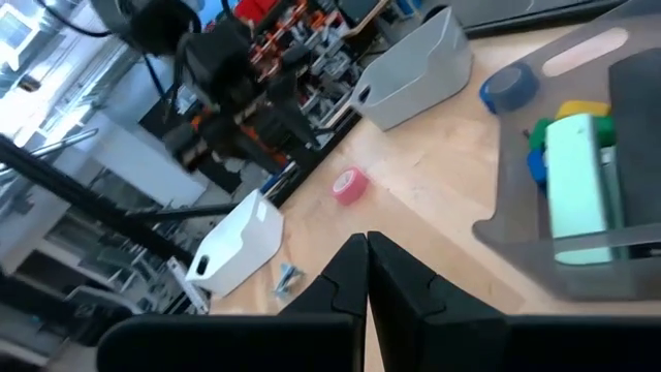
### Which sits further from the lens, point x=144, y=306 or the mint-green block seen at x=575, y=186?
That would be point x=144, y=306.

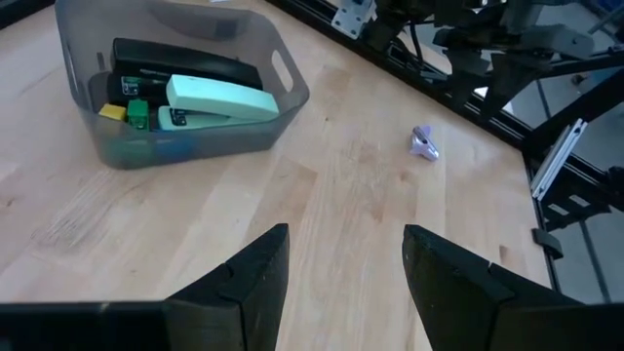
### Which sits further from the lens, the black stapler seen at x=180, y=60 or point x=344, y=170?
That would be point x=344, y=170.

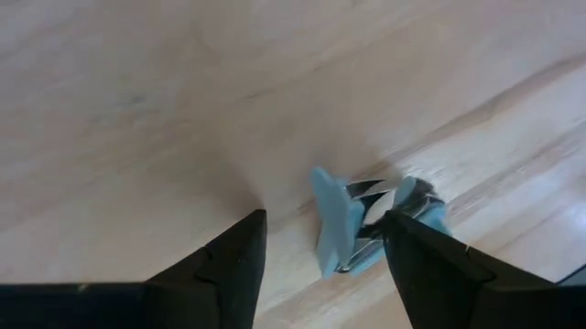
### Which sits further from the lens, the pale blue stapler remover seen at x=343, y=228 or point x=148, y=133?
That would be the pale blue stapler remover seen at x=343, y=228.

